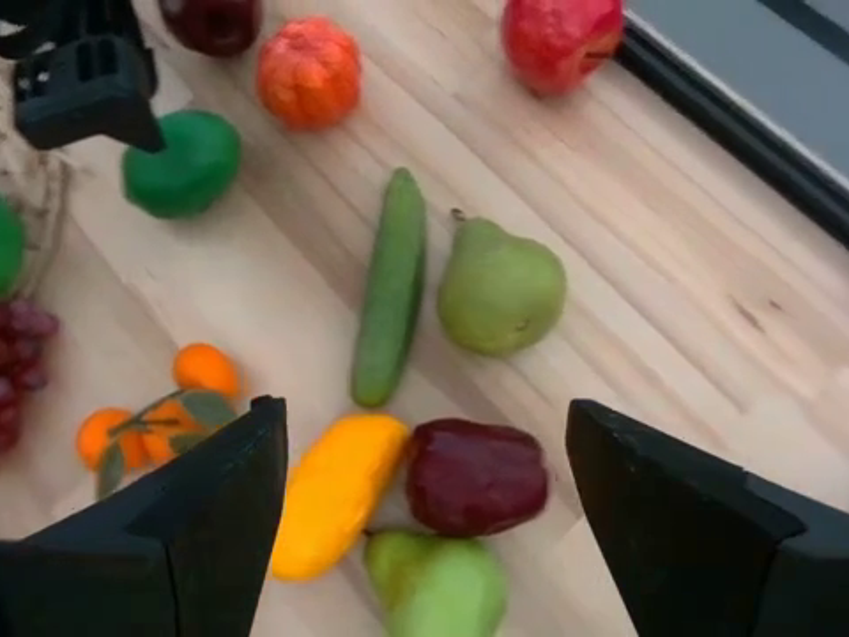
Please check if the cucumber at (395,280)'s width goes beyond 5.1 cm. no
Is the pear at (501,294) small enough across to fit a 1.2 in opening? no
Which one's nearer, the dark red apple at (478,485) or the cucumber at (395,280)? the dark red apple
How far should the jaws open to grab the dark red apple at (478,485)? 7.9 cm
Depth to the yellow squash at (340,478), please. 33.2 cm
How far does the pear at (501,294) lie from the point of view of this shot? 33.0 cm
